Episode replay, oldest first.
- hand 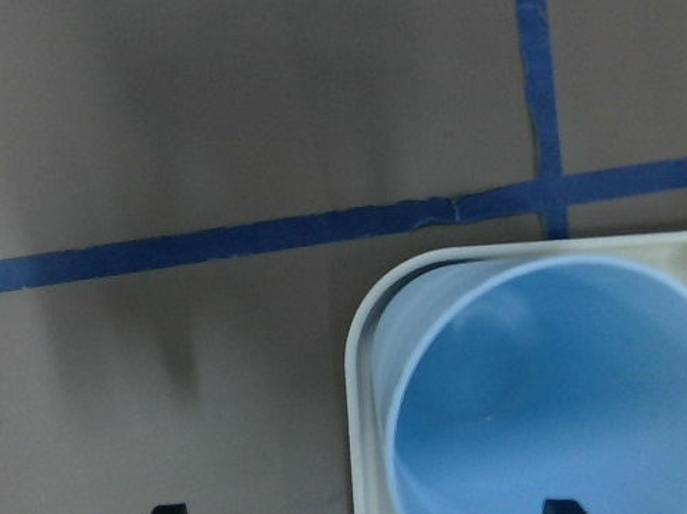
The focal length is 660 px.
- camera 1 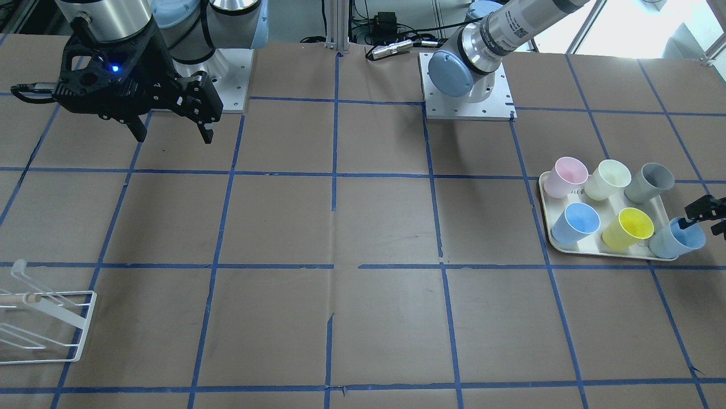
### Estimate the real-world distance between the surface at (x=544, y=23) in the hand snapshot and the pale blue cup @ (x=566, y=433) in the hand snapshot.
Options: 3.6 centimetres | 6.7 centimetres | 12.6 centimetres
12.6 centimetres

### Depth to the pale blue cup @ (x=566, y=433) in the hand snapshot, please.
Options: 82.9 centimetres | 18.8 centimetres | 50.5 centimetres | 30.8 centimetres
18.8 centimetres

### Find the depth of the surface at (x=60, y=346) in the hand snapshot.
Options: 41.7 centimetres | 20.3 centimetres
20.3 centimetres

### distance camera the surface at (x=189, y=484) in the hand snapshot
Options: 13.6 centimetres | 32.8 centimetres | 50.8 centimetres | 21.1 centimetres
21.1 centimetres

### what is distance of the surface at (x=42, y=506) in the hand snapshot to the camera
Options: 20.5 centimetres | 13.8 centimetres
20.5 centimetres

